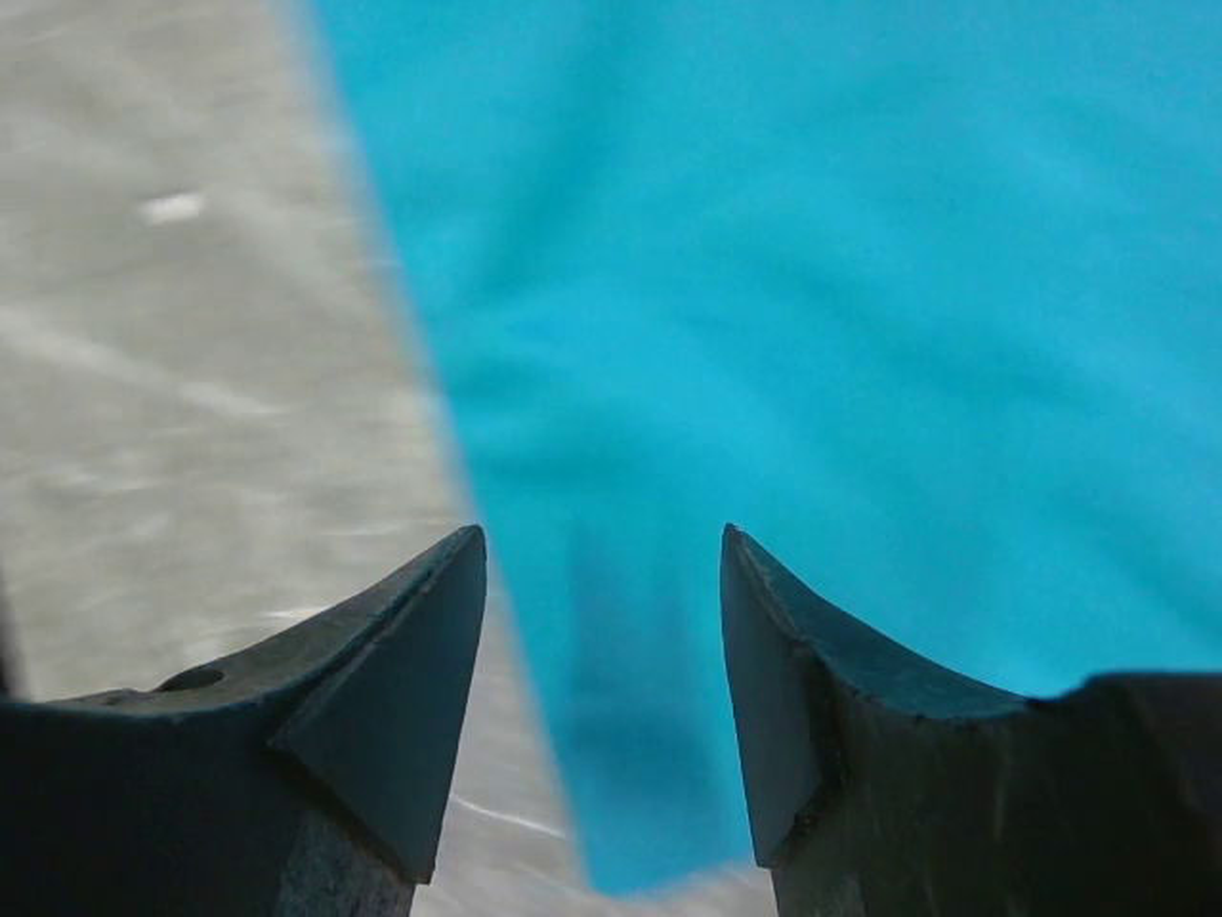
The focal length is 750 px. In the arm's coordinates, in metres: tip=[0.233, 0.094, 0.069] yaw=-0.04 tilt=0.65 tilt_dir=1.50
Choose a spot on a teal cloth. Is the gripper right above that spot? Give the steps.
Teal cloth: at (846, 277)
Where the gripper would land: (605, 475)
Offset right in the image ~ 0.063 m
Offset up in the image ~ 0.053 m
Image right, in the arm's axes = (cos(yaw), sin(yaw)) = (cos(-0.04), sin(-0.04)) = (0.999, -0.040)
Image up, in the arm's axes = (-sin(yaw), cos(yaw)) = (0.040, 0.999)
Move = offset right * image right + offset up * image up = 0.063 * (0.999, -0.040) + 0.053 * (0.040, 0.999) = (0.065, 0.050) m
Target = tip + move = (0.233, 0.094) + (0.065, 0.050) = (0.298, 0.144) m
Distance to move = sqrt(0.065**2 + 0.050**2) = 0.082 m
Lined up (within 0.02 m)? 0.082 >= 0.02, so no
